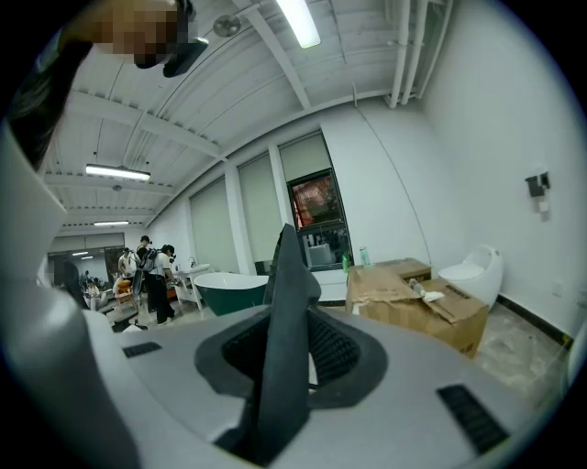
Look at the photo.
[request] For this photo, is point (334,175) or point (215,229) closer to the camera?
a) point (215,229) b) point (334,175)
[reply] b
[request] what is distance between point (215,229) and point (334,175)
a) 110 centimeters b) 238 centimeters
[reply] b
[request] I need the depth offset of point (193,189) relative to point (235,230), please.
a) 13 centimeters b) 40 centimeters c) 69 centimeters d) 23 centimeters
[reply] b
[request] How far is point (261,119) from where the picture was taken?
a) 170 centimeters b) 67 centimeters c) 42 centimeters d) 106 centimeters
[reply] a
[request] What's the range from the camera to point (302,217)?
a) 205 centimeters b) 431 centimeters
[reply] a
